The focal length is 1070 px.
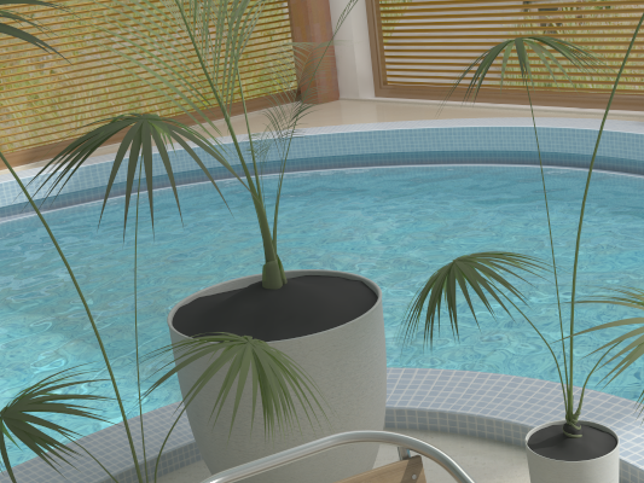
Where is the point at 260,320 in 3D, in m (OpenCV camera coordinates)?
(-0.18, 0.23, 3.13)

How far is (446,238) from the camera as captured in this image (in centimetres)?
697

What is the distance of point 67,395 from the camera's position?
245 cm

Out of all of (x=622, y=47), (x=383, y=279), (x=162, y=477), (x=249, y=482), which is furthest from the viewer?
(x=622, y=47)

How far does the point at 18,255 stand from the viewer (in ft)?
25.6

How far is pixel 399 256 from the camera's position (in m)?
6.71

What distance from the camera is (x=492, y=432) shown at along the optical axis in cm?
367

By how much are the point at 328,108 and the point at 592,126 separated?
11.8 ft

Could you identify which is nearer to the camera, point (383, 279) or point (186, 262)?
point (383, 279)

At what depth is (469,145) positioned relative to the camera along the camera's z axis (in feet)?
29.2

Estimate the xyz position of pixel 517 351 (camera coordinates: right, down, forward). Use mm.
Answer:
(910, 513, 5045)

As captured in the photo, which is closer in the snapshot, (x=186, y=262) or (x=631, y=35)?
(x=186, y=262)

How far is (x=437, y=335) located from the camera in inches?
211

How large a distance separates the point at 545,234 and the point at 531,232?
12 cm

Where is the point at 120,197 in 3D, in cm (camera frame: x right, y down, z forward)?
(-176, -39, 931)

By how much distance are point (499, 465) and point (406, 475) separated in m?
1.41

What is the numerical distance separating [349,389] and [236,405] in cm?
83

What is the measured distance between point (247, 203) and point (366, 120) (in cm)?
211

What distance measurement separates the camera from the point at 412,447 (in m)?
2.18

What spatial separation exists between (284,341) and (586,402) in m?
1.26

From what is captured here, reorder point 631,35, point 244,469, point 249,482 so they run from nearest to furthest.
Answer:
1. point 244,469
2. point 249,482
3. point 631,35

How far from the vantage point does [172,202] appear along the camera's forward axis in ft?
29.2

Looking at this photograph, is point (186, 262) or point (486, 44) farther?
point (486, 44)
